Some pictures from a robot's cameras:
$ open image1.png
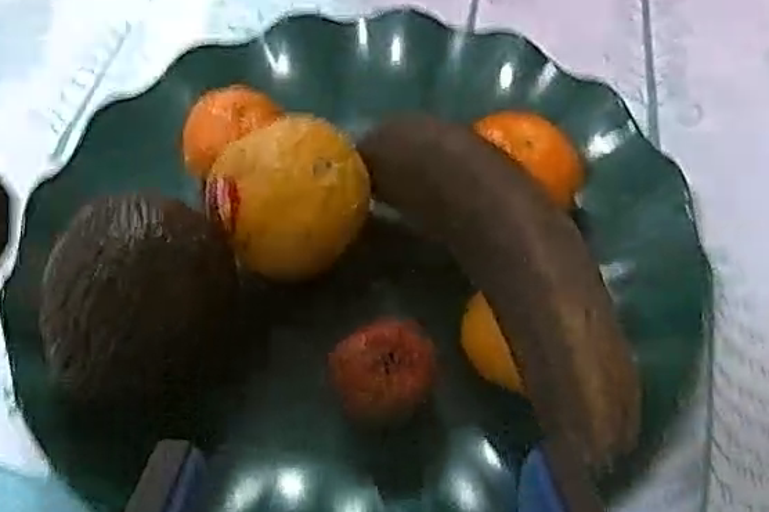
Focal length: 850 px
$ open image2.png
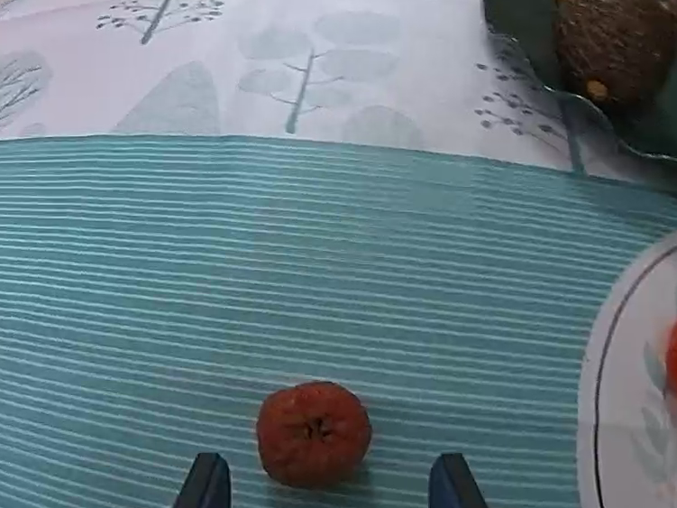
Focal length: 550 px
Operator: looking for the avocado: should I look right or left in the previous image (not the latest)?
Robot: left
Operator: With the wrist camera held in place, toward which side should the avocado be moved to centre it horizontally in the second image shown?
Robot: left
